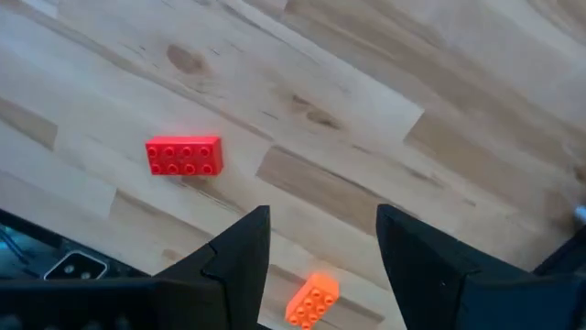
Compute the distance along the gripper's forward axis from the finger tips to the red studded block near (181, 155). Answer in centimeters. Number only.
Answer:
16.0
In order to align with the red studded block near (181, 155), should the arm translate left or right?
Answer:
left
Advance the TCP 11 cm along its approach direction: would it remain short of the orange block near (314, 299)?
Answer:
yes
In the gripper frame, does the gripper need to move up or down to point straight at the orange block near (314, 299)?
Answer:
down
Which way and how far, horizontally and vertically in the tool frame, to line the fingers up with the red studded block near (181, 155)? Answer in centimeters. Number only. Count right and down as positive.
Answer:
[-11.7, 3.0]
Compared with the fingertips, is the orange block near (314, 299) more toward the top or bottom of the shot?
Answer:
bottom
